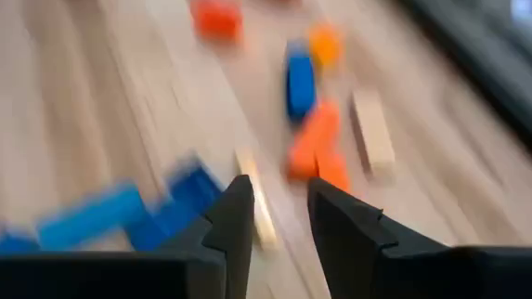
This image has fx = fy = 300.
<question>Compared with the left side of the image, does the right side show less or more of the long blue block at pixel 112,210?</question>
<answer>Less.</answer>
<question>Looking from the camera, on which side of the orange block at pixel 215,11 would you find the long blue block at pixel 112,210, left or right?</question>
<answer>Left.</answer>
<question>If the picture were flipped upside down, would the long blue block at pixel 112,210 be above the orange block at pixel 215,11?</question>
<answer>Yes.</answer>
